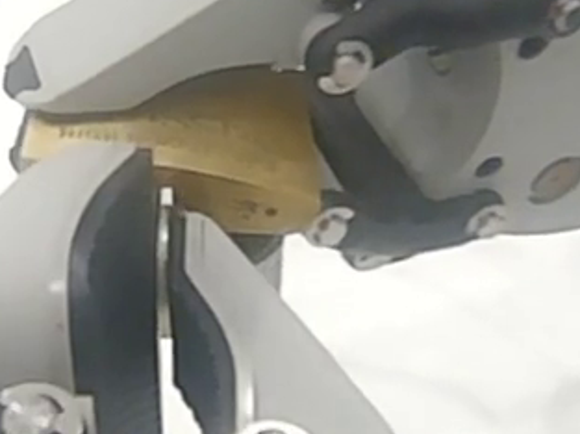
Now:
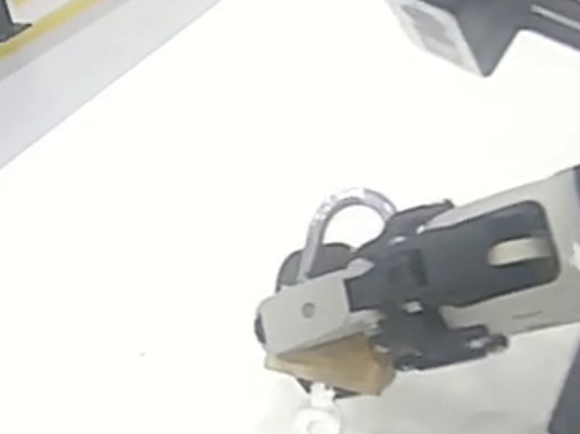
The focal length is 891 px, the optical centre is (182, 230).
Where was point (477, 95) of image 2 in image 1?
hidden
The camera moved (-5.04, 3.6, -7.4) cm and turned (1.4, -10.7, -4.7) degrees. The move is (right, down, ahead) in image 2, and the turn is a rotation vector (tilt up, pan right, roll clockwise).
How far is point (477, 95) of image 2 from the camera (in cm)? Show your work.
In image 1: hidden, so can't triangulate
Depth ≈ 56.7 cm
